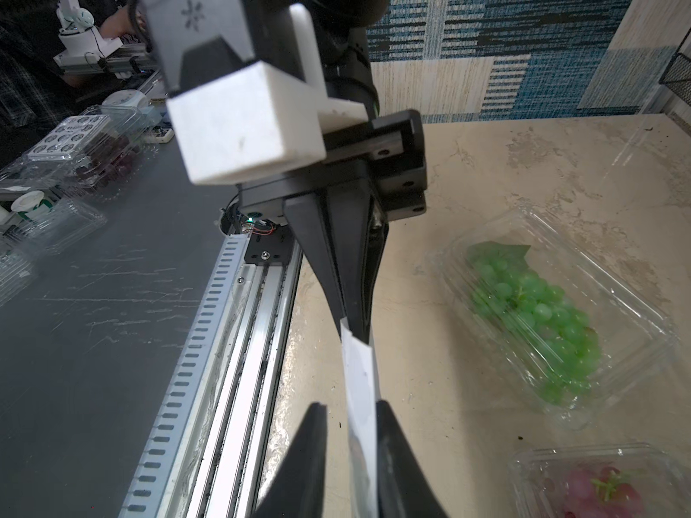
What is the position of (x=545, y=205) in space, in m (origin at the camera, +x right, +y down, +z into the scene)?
(0.330, -0.083, 0.475)

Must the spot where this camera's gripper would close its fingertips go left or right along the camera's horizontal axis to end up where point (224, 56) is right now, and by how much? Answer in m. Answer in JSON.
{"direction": "left", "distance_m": 0.032}

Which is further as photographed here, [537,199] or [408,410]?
[537,199]

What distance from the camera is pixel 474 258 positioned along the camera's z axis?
0.376 m

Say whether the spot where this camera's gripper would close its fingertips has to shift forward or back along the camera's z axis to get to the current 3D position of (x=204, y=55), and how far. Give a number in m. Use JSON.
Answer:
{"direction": "back", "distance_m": 0.023}

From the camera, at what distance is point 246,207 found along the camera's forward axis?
158 millimetres

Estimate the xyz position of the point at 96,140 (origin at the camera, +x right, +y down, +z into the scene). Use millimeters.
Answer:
(-468, -208, 550)

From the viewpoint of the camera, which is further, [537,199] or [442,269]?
[537,199]

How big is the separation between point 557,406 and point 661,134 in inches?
23.28

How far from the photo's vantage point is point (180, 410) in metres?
0.342

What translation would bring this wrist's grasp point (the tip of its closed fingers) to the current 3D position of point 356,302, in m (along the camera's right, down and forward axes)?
(0.004, -0.029, 0.051)

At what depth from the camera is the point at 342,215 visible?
145 mm

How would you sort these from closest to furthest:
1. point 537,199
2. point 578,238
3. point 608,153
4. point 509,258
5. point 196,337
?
1. point 509,258
2. point 196,337
3. point 578,238
4. point 537,199
5. point 608,153

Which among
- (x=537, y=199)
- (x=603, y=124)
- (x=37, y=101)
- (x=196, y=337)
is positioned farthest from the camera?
(x=37, y=101)

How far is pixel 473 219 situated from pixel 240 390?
41.2cm

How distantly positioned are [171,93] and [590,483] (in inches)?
14.89

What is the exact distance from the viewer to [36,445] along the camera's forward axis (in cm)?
33.5

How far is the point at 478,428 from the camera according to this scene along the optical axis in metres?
0.305

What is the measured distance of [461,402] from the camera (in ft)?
1.051

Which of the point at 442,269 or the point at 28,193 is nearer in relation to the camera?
the point at 442,269

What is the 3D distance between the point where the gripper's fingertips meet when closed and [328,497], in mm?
253

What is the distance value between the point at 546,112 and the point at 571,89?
0.180 feet

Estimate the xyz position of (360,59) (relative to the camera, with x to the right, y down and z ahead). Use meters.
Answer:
(0.009, -0.115, 0.179)

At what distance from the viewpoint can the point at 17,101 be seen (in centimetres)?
107.2

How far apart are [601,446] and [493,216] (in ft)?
0.995

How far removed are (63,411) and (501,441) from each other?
1.647ft

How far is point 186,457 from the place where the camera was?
31.6 centimetres
